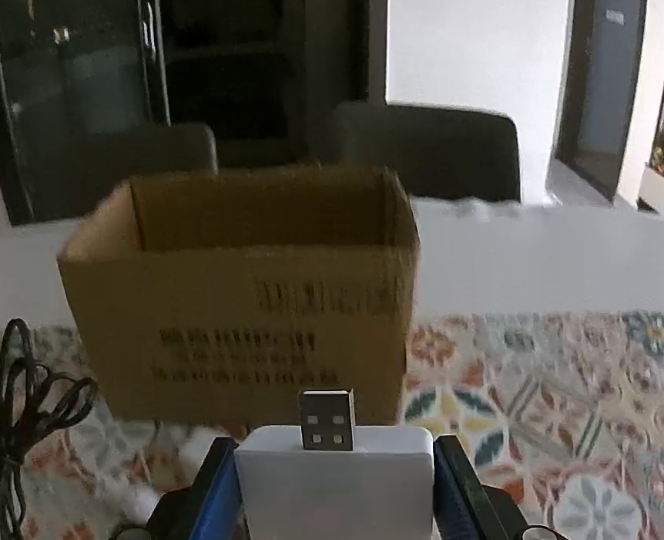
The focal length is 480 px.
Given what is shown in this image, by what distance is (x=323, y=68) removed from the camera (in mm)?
1578

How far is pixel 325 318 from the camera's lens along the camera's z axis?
0.294 meters

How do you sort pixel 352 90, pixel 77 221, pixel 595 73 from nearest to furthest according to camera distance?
pixel 77 221
pixel 352 90
pixel 595 73

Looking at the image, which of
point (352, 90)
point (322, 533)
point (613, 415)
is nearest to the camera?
point (322, 533)

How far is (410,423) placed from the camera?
1.146 feet

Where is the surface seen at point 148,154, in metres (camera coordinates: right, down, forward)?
(-0.303, -0.198, 0.736)

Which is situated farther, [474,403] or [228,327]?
[474,403]

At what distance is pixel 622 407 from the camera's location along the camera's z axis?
1.150 ft

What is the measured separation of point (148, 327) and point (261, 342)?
8.0 cm

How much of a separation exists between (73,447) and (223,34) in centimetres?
174.0

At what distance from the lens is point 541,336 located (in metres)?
0.438

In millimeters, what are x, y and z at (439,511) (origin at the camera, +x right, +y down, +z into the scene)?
(25, 55, 97)

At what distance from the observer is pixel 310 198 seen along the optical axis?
40.7 cm

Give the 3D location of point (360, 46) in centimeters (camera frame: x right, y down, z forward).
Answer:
(9.3, -76.3, 149.1)

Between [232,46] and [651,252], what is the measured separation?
164.0 centimetres

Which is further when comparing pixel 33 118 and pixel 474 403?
pixel 33 118

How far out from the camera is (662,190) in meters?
2.138

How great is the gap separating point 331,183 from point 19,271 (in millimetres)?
478

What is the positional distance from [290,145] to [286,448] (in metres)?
1.711

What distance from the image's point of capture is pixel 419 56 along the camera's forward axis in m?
1.362

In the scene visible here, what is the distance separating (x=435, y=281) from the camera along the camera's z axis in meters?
0.525

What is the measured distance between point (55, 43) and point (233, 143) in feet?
3.006

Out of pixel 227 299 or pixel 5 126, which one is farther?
pixel 5 126
